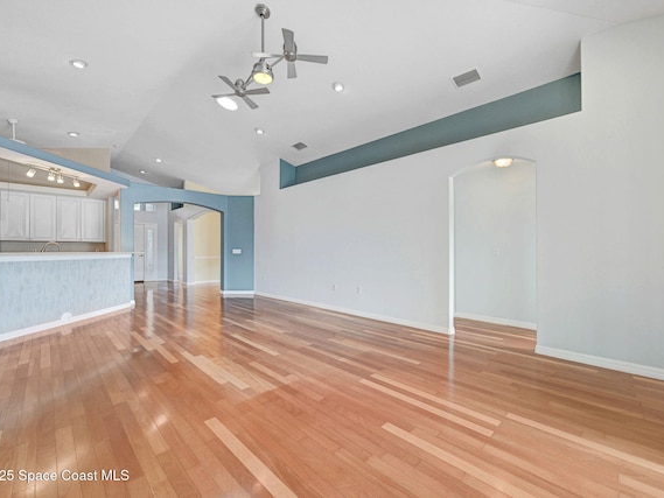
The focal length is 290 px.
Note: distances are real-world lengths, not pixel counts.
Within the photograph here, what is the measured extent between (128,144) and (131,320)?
16.4ft

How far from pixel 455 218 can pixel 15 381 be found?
19.4 feet

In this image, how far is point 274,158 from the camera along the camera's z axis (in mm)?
7203

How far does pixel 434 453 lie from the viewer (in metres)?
1.64

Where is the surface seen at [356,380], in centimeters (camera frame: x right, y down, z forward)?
(23, 120, 264)

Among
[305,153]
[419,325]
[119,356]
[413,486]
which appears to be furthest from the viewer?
[305,153]

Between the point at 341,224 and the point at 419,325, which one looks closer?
the point at 419,325

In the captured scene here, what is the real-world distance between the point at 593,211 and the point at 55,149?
33.3 feet

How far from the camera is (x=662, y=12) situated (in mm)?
2576

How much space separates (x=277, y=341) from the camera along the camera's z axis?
3866mm

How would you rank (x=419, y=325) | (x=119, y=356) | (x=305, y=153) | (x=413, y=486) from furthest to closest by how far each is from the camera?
1. (x=305, y=153)
2. (x=419, y=325)
3. (x=119, y=356)
4. (x=413, y=486)

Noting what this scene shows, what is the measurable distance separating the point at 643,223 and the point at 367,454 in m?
3.29

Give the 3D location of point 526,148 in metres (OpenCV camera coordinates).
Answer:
(2.32, -1.19, 3.35)

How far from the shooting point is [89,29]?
133 inches

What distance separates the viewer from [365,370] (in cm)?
288

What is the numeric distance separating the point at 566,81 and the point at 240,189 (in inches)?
332

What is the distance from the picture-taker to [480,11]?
9.39ft

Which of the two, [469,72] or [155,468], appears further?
[469,72]

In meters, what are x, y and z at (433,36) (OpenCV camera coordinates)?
(1.15, -2.38, 3.22)

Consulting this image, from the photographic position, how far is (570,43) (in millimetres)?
3017

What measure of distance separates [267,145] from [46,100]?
11.7ft

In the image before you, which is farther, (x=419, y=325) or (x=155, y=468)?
(x=419, y=325)

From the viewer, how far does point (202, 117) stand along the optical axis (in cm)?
589
